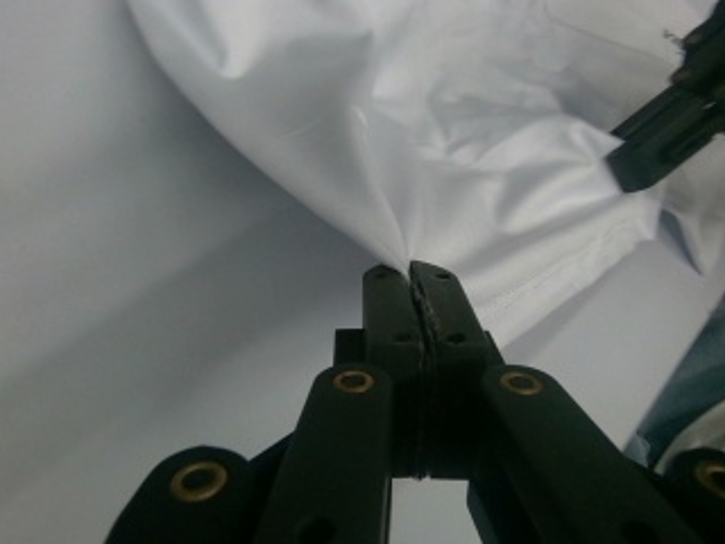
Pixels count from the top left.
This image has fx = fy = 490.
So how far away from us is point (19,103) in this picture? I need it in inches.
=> around 7.6 inches
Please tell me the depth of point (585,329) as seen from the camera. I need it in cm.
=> around 25.3 centimetres
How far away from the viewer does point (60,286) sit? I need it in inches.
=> around 7.0 inches
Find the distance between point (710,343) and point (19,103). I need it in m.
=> around 0.465 metres
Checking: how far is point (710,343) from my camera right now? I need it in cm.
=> around 38.1 centimetres
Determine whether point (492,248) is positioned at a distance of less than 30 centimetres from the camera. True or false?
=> true
